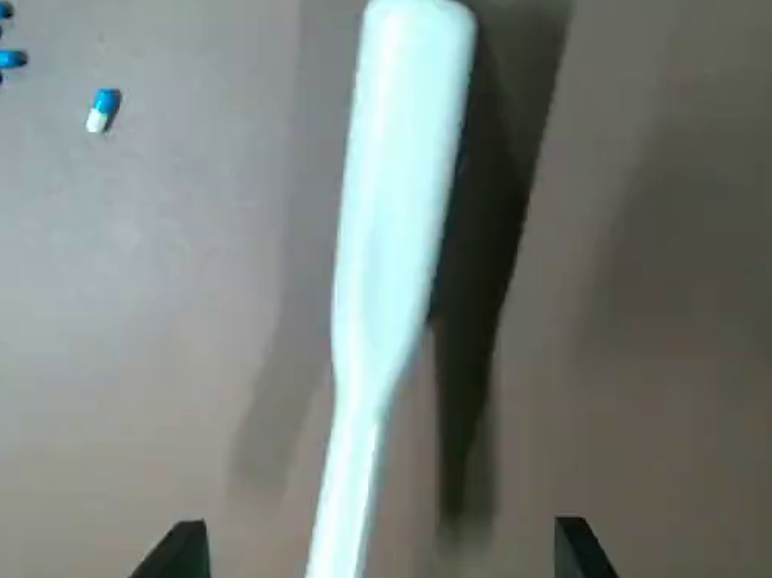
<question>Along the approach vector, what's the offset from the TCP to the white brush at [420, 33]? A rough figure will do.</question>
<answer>around 7 centimetres</answer>
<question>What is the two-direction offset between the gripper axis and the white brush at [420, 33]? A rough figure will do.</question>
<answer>1 centimetre right; 15 centimetres up</answer>
